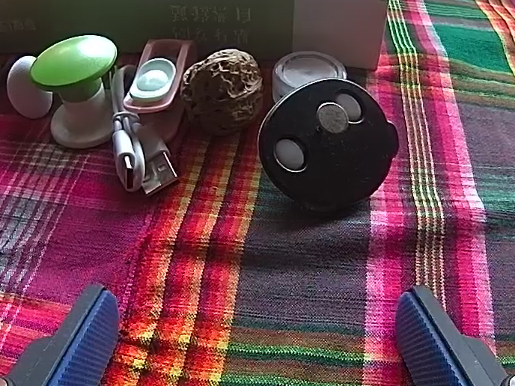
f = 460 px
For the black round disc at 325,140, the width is 4.1 centimeters.
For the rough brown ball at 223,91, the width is 2.9 centimeters.
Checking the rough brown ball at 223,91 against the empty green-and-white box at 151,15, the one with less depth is the rough brown ball.
